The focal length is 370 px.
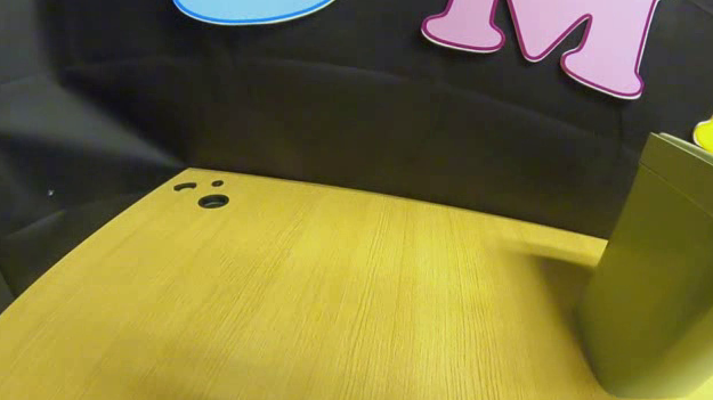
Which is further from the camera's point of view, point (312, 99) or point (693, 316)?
point (312, 99)

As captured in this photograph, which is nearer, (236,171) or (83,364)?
(83,364)

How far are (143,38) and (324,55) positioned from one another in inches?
13.12

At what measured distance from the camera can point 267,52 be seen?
0.530 metres

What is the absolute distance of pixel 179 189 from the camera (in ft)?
2.176

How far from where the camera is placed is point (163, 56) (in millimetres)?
535

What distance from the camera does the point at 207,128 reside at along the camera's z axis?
2.136 ft

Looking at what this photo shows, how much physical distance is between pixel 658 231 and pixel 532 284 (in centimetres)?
24.0

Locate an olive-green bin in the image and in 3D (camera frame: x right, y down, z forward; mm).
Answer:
(689,286), at (299, 69, 221)

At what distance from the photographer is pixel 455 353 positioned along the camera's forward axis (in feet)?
1.129

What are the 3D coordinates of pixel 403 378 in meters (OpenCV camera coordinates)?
(0.042, 0.188, 0.305)

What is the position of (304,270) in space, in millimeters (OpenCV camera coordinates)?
(-68, 101, 463)

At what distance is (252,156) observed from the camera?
0.687 meters

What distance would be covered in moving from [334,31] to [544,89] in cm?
32.6

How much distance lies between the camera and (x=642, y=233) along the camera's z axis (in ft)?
1.016

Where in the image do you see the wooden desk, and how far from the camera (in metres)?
(330, 326), 0.368 metres

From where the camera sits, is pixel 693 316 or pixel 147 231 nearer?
pixel 693 316

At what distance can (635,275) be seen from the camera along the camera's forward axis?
0.998ft

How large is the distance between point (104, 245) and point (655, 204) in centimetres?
71.0
